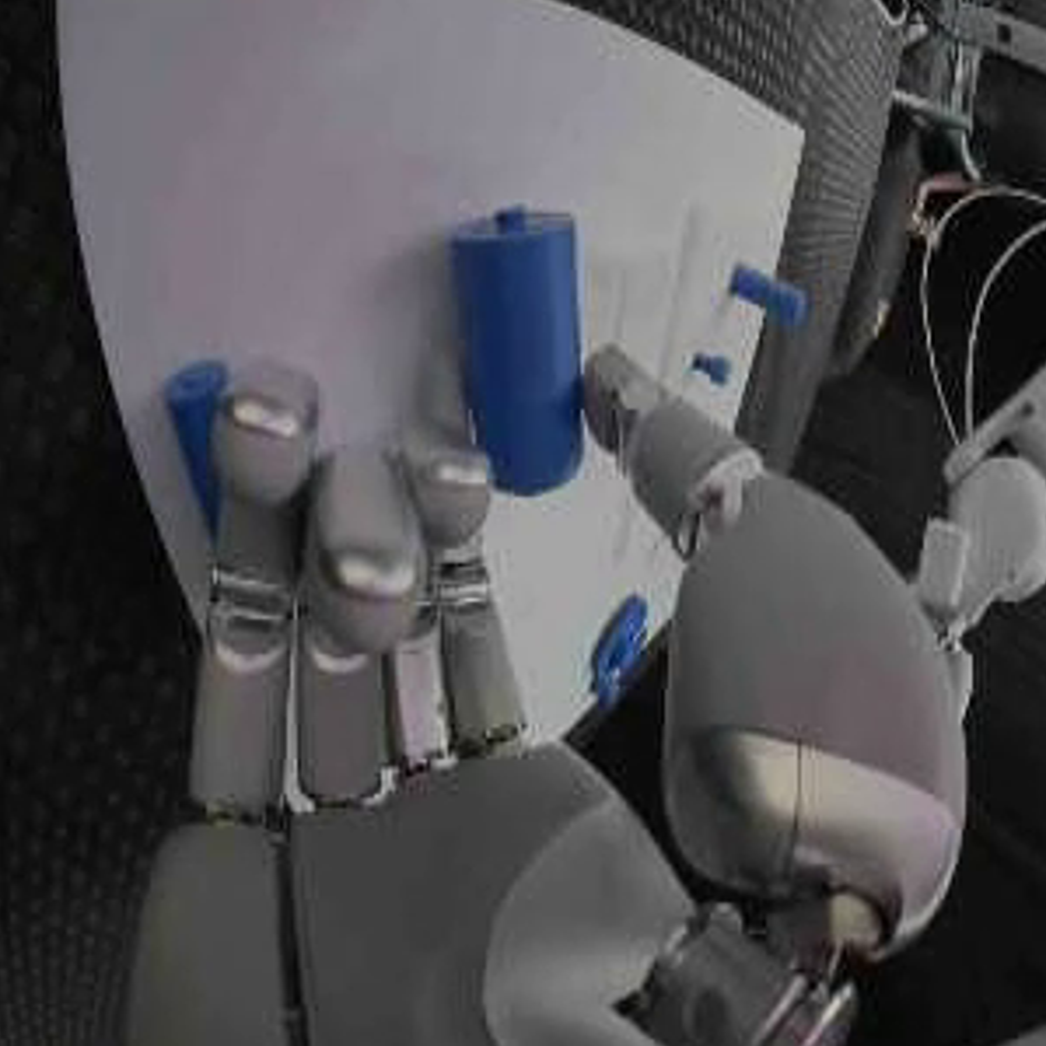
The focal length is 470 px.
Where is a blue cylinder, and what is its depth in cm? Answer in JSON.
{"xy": [516, 271], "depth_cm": 10.7}
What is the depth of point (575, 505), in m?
0.23
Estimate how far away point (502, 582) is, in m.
0.21
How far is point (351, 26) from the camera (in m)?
0.08
